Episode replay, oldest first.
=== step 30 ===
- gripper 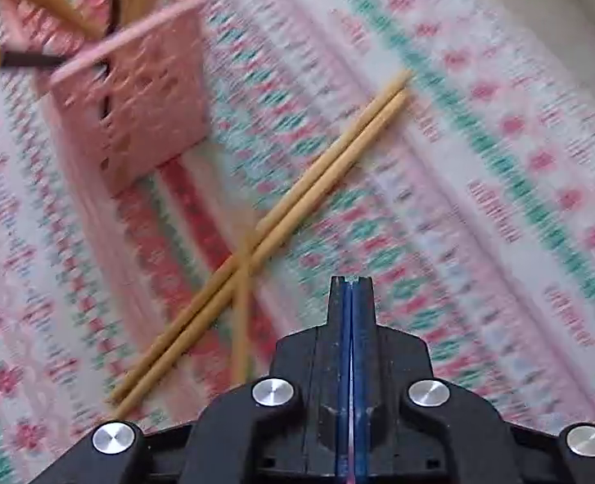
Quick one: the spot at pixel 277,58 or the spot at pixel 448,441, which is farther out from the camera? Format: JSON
{"value": "spot at pixel 277,58"}
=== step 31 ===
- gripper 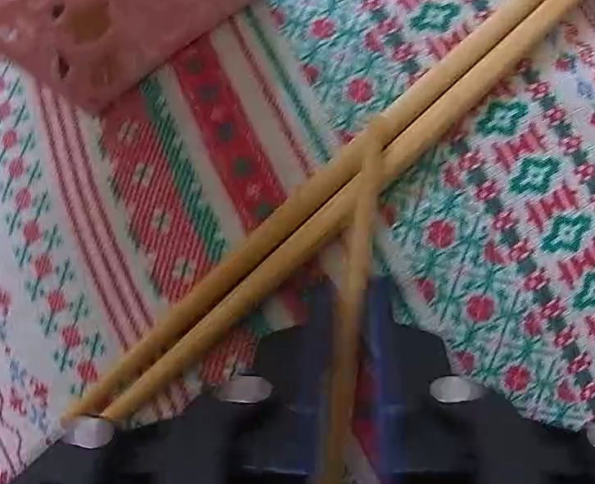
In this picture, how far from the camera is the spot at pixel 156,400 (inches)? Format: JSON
{"value_in": 4.8}
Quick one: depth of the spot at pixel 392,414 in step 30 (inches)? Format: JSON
{"value_in": 3.1}
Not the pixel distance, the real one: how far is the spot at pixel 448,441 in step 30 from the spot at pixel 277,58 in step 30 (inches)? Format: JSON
{"value_in": 10.1}
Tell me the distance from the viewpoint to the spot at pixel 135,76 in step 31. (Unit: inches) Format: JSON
{"value_in": 5.0}
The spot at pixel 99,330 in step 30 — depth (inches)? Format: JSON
{"value_in": 8.7}
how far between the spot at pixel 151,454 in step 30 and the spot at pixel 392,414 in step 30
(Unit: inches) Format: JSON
{"value_in": 1.6}
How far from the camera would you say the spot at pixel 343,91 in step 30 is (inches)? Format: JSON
{"value_in": 10.9}
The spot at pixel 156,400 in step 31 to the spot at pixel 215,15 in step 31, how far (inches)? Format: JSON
{"value_in": 4.0}
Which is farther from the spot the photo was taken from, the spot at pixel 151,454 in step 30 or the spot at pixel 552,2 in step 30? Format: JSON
{"value": "spot at pixel 552,2 in step 30"}
